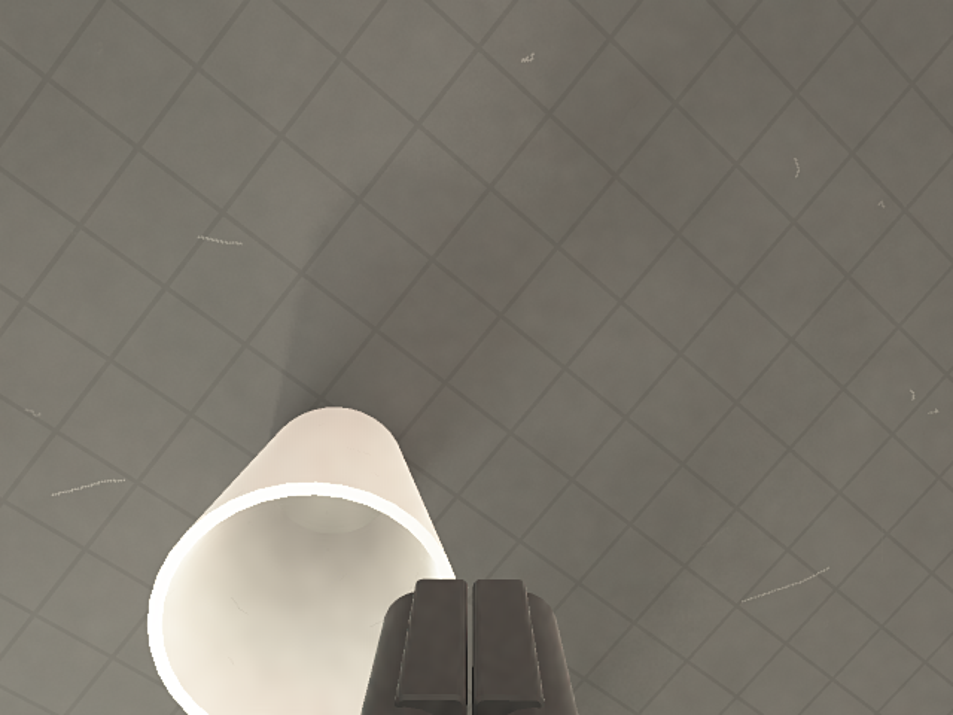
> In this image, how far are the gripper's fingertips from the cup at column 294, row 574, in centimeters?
Around 11.7 cm
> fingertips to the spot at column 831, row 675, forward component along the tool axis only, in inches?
Around 6.3 in
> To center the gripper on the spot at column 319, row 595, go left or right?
Left
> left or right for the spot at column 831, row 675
Right
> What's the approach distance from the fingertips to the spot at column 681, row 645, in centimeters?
Around 15.0 cm
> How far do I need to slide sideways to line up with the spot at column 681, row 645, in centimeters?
Right 8.7 cm
